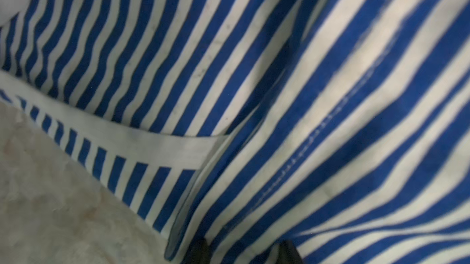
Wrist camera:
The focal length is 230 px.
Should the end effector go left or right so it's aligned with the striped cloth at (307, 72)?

right

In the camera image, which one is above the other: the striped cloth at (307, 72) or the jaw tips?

the striped cloth at (307, 72)

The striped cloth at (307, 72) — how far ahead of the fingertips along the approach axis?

5 millimetres

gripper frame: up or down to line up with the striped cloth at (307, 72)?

up

